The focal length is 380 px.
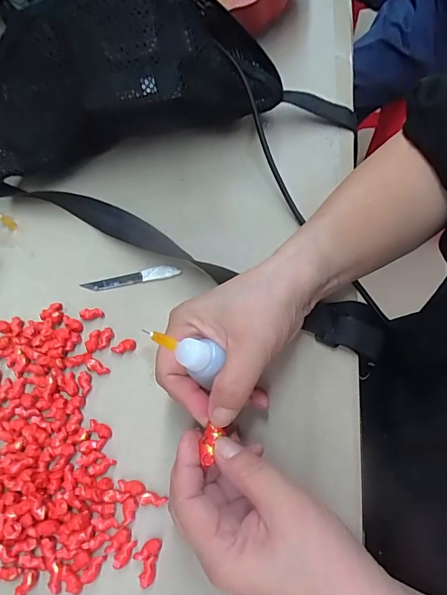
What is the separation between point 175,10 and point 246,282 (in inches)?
9.07

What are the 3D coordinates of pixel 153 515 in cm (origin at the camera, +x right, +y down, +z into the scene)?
(-4.6, 14.4, 23.0)

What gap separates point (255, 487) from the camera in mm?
183

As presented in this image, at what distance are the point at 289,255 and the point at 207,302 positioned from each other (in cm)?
6.1

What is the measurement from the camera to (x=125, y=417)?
26.7cm

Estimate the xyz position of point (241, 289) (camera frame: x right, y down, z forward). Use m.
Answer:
(0.011, -0.002, 0.228)

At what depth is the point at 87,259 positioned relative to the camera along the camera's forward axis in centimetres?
33.9

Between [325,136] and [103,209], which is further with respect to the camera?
[325,136]

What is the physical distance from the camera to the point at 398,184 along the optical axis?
28.4 centimetres

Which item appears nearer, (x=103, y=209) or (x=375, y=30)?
(x=103, y=209)

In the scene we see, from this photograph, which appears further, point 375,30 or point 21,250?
point 375,30

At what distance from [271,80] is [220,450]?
12.70 inches

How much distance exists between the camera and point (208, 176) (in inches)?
14.63

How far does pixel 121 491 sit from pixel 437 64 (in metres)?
0.872

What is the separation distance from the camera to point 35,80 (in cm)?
32.8

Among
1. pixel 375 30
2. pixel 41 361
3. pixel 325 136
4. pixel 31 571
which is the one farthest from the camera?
pixel 375 30

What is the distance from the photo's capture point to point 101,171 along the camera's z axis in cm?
36.8

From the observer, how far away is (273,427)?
0.251 m

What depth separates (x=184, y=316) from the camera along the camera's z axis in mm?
226

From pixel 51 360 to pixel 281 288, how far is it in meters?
0.179

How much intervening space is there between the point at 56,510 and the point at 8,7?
17.33 inches

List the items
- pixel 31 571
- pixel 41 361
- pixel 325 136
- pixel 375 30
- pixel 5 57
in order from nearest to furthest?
pixel 31 571 < pixel 41 361 < pixel 5 57 < pixel 325 136 < pixel 375 30

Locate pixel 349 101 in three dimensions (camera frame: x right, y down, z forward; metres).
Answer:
(0.125, -0.186, 0.416)
